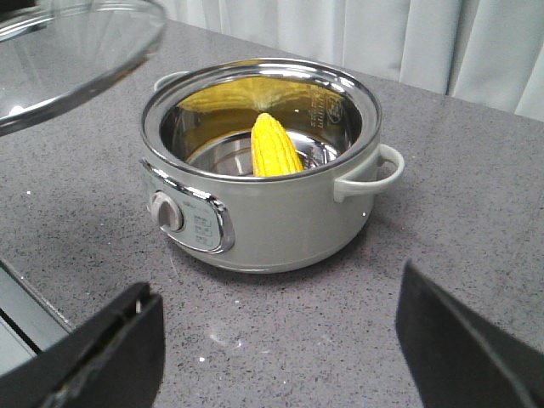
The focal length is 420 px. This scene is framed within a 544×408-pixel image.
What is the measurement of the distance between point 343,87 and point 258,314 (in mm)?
257

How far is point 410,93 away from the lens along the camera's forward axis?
28.19 inches

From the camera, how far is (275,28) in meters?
0.856

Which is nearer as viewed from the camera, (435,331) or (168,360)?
(435,331)

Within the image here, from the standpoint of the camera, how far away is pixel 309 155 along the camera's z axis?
0.500 meters

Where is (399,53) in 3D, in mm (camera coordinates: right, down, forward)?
(222, -238, 716)

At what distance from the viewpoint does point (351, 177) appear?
1.165 ft

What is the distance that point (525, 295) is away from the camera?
0.402 metres

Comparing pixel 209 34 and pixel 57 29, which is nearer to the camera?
pixel 57 29

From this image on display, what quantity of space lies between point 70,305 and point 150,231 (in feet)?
0.369

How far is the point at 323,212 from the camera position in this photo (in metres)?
0.366

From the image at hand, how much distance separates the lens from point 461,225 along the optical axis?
0.474 m

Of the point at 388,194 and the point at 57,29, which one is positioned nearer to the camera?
the point at 57,29

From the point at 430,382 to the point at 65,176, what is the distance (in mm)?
567

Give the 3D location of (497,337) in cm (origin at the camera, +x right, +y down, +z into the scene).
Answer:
(4.4, 2.7, 8.1)

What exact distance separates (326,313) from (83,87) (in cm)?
27.8

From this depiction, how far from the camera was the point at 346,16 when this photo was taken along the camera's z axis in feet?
2.421

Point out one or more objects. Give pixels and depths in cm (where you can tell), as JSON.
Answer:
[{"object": "lifted lid", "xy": [69, 51]}, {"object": "pot", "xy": [272, 221], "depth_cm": 35.5}, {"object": "yellow corn", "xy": [274, 147], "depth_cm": 43.7}]
